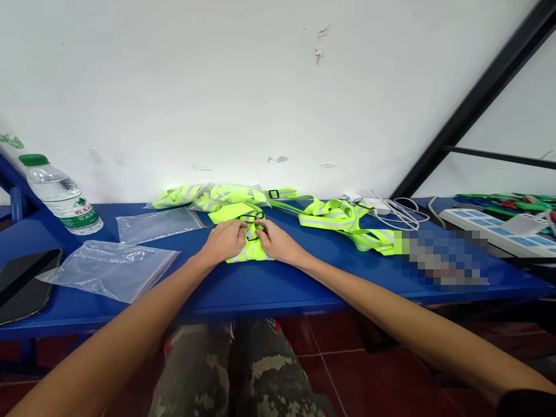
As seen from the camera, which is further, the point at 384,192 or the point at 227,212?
the point at 384,192

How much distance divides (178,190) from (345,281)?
436mm

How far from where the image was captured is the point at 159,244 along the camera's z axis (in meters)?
0.342

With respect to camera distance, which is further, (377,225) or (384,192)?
(384,192)

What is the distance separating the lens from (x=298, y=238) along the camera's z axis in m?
0.517

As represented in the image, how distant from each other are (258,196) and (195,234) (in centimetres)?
20.4

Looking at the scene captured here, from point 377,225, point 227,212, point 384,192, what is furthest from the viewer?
point 384,192

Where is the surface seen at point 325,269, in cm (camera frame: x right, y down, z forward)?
(7.0, 12.5, 30.1)

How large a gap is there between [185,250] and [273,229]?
189 mm

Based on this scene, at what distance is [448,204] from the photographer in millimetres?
804

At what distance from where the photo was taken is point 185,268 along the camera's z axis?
0.842 feet

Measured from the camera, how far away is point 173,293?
0.220 meters

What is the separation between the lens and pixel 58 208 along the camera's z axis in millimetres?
275

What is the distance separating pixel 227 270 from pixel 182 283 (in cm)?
10.6

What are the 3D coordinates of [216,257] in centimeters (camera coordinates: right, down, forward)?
(-10.4, 10.9, 29.1)

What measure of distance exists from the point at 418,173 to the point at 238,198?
22.94 inches

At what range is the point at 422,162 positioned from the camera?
2.122 ft

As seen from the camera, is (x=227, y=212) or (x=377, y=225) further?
(x=377, y=225)

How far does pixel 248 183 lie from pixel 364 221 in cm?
38.4

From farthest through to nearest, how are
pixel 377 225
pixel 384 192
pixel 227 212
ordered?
1. pixel 384 192
2. pixel 377 225
3. pixel 227 212

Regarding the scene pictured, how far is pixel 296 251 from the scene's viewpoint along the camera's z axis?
0.332m

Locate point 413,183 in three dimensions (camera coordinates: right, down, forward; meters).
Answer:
(0.427, -0.109, 0.695)

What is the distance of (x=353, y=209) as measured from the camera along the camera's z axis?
50.3 cm
